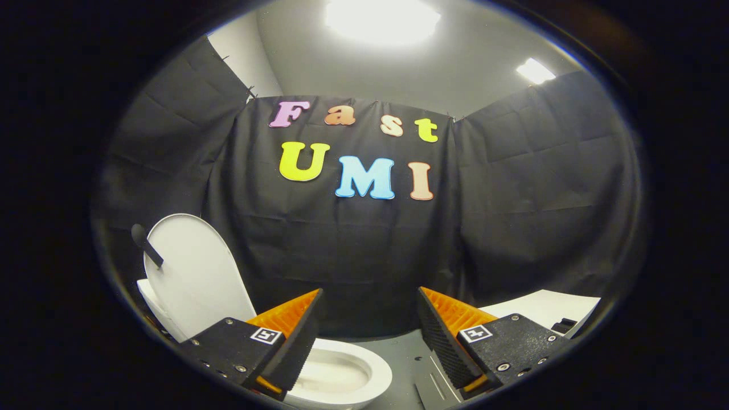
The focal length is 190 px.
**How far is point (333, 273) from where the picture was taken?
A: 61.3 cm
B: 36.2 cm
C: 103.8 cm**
C

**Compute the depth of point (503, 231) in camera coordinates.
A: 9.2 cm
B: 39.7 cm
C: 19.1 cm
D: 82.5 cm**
D

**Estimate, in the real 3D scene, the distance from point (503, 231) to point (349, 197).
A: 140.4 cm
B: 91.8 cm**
B

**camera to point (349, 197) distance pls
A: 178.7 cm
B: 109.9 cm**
B

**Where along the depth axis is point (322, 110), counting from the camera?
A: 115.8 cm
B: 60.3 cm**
A

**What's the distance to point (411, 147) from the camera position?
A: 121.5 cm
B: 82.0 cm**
A

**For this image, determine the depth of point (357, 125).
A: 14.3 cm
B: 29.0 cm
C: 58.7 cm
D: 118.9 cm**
D

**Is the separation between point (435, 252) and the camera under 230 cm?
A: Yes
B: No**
A

